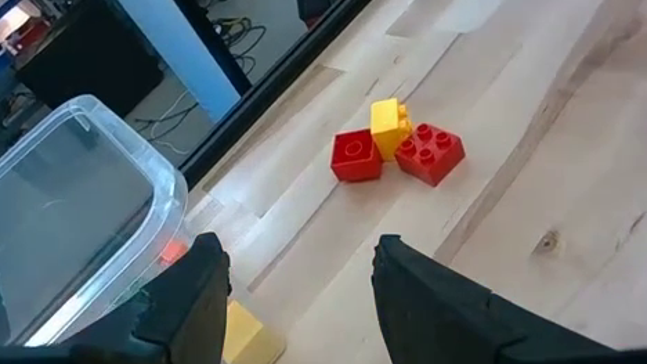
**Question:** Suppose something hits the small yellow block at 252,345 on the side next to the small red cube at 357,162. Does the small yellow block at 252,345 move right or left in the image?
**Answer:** left

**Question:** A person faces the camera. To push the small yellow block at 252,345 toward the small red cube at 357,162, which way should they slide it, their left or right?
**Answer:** left

